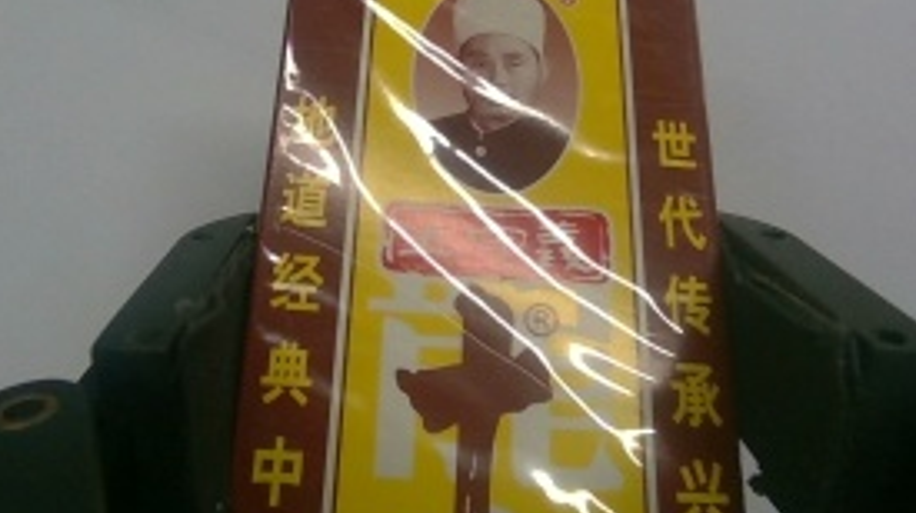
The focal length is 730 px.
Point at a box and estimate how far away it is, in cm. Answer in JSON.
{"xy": [487, 478], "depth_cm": 8.0}
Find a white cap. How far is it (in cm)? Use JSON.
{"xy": [497, 11], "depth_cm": 10.2}
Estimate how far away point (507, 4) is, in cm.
10.2
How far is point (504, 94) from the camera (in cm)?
9.6
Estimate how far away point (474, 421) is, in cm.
8.2
